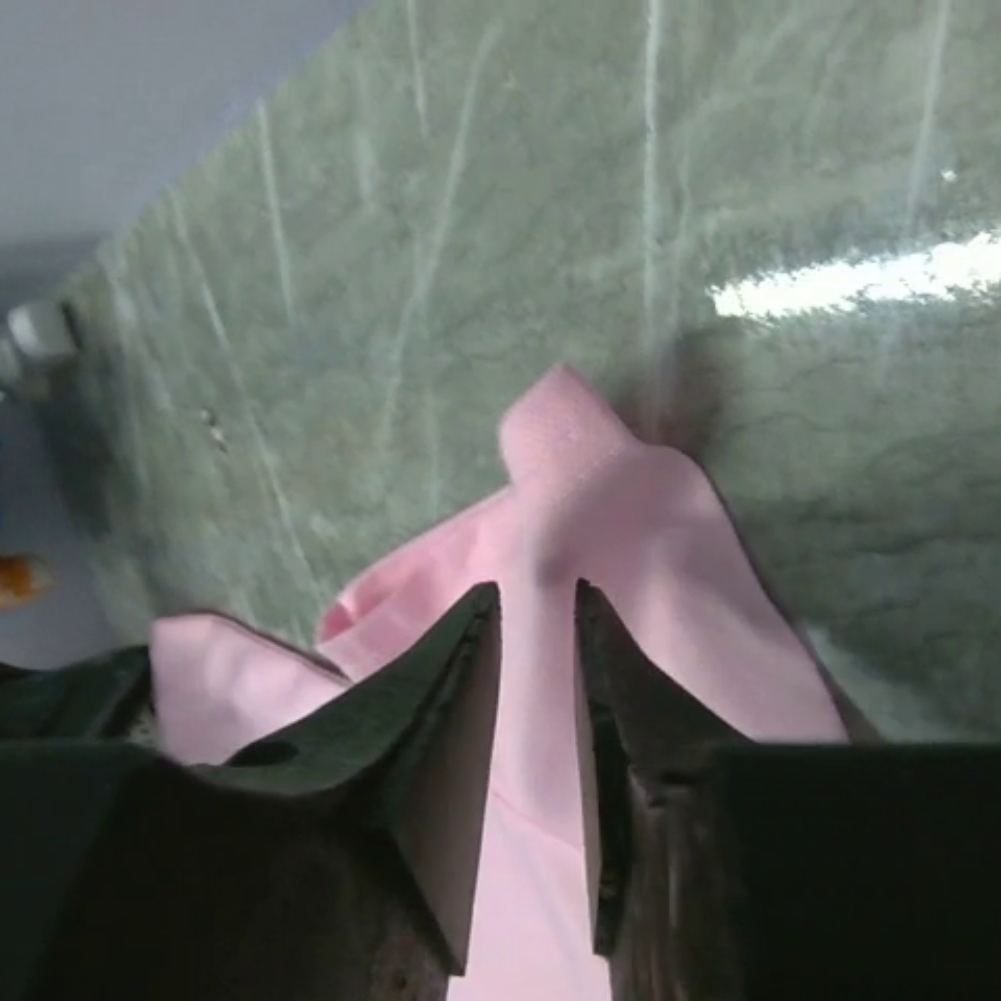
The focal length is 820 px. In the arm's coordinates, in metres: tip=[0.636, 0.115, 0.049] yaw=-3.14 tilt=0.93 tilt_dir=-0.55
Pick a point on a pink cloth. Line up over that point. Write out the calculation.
Pink cloth: at (616, 511)
Spot straight below the gripper: (566, 584)
Error right in the picture ≈ 0.007 m
Error up in the picture ≈ 0.017 m
Picture right, in the arm's axes = (cos(yaw), sin(yaw)) = (cos(-3.14), sin(-3.14)) = (-1.000, -0.002)
Picture up, in the arm's axes = (-sin(yaw), cos(yaw)) = (0.002, -1.000)
Move = error right × picture right + error up × picture up = 0.007 × (-1.000, -0.002) + 0.017 × (0.002, -1.000) = (-0.007, -0.017) m
Target = tip + move = (0.636, 0.115) + (-0.007, -0.017) = (0.629, 0.098) m
Distance to move = √((-0.007)² + (-0.017)²) = 0.018 m
Lined up to begin with (within 0.02 m)? 0.018 < 0.02, so yes
